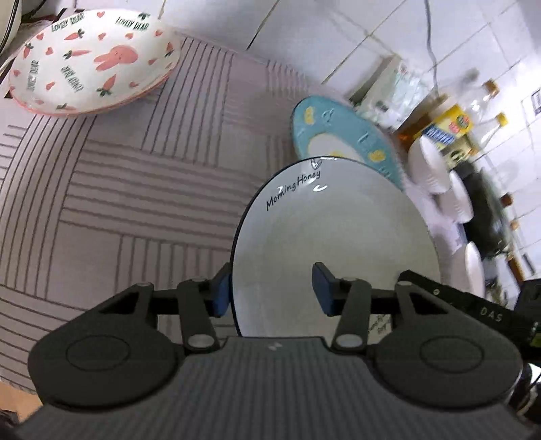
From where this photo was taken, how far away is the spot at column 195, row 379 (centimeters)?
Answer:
I'd say 4.7cm.
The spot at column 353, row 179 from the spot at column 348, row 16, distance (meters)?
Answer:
I get 0.290m.
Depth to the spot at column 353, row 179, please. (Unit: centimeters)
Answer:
Somewhere near 18.5cm.
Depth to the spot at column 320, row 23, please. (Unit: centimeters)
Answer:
Its depth is about 30.0cm.
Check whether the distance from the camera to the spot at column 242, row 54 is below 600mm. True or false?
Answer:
True.
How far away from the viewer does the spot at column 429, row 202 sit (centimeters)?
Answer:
Close to 44.6cm.
